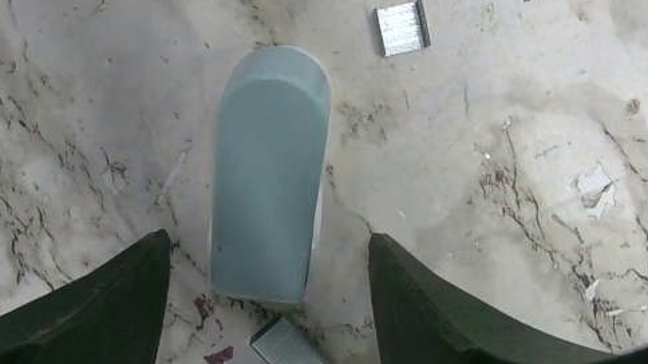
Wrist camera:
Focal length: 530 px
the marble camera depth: 14.8cm.
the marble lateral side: Left.
